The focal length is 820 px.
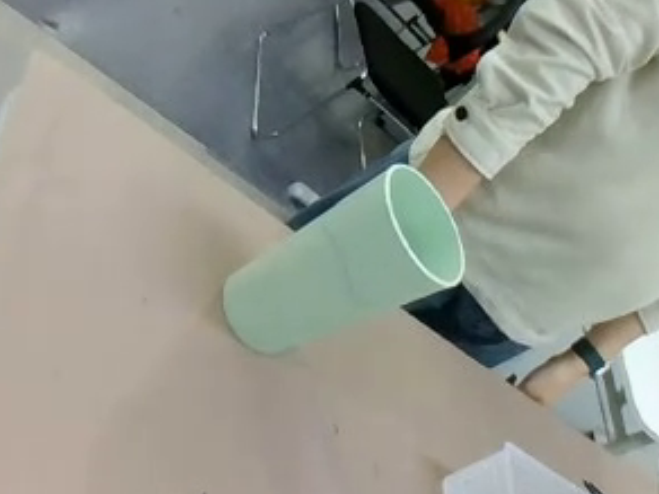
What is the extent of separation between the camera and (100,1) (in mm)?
2108

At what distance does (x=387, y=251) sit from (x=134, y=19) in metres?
1.901

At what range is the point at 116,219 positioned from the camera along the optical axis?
537 millimetres

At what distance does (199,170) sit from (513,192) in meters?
0.388

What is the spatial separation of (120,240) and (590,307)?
613 millimetres

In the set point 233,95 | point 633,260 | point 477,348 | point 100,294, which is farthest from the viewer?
point 233,95

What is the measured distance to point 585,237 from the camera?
2.827 feet

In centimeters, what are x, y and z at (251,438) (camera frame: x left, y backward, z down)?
(5.4, -55.2, 13.2)

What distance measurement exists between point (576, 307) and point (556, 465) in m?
0.193

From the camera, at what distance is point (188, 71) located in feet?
7.541

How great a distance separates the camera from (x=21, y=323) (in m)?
0.442

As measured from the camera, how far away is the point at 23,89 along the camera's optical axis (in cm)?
51.4

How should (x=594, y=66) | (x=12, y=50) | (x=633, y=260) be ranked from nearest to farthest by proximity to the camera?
(x=594, y=66), (x=633, y=260), (x=12, y=50)

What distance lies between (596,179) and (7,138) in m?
0.584

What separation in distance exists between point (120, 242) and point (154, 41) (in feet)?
5.975

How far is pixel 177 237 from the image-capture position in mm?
579

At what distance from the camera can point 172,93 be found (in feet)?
7.189

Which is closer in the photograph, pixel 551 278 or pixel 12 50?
pixel 551 278

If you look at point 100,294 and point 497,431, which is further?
point 497,431

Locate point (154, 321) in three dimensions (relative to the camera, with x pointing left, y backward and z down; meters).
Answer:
(0.115, -0.526, 0.048)

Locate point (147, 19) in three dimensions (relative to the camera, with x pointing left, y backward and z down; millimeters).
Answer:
(523, -2241, -649)

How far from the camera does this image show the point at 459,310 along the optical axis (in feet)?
3.319

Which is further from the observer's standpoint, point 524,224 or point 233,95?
point 233,95
